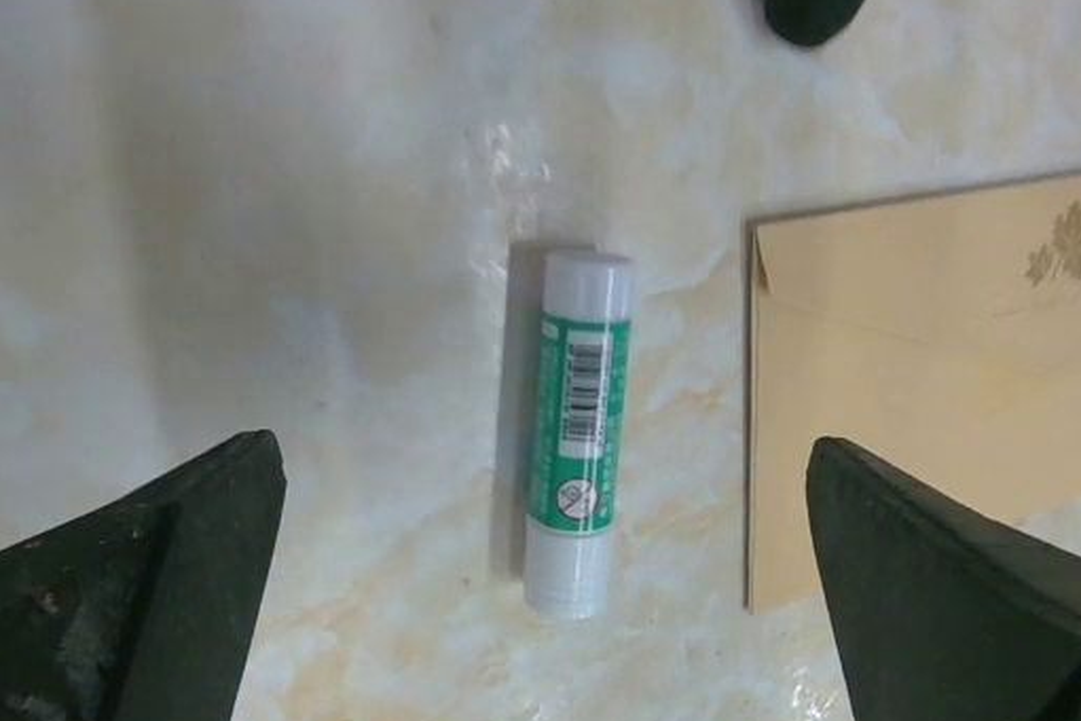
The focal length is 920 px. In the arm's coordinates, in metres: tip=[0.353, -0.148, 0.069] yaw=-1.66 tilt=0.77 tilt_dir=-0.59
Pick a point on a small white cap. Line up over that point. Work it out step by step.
Small white cap: pixel (563, 557)
Where the gripper would land: (428, 384)
Error right in the image ≈ 0.027 m
Error up in the image ≈ -0.040 m
Image right, in the arm's axes = (cos(yaw), sin(yaw)) = (cos(-1.66), sin(-1.66)) = (-0.089, -0.996)
Image up, in the arm's axes = (-sin(yaw), cos(yaw)) = (0.996, -0.089)
Move = error right · image right + error up · image up = 0.027 · (-0.089, -0.996) + (-0.040) · (0.996, -0.089) = (-0.042, -0.023) m
Target = tip + move = (0.353, -0.148) + (-0.042, -0.023) = (0.311, -0.171) m
Distance to move = √((-0.042)² + (-0.023)²) = 0.048 m
Already lined up (within 0.02 m)? 0.048 ≥ 0.02, so no
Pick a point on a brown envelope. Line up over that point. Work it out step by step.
Brown envelope: pixel (1005, 328)
Where the gripper would land: (428, 384)
Error right in the image ≈ 0.179 m
Error up in the image ≈ -0.001 m
Image right, in the arm's axes = (cos(yaw), sin(yaw)) = (cos(-1.66), sin(-1.66)) = (-0.089, -0.996)
Image up, in the arm's axes = (-sin(yaw), cos(yaw)) = (0.996, -0.089)
Move = error right · image right + error up · image up = 0.179 · (-0.089, -0.996) + (-0.001) · (0.996, -0.089) = (-0.017, -0.178) m
Target = tip + move = (0.353, -0.148) + (-0.017, -0.178) = (0.336, -0.326) m
Distance to move = √((-0.017)² + (-0.178)²) = 0.179 m
Already lined up (within 0.02 m)? 0.179 ≥ 0.02, so no
